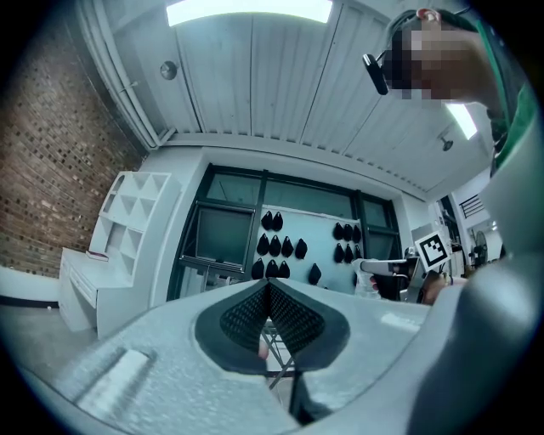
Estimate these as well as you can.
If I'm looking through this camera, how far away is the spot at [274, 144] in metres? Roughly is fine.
1.8
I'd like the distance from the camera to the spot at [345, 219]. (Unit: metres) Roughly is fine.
1.9
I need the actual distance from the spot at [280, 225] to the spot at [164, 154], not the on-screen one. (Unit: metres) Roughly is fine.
2.2
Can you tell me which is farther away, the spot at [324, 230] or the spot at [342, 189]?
spot at [342, 189]
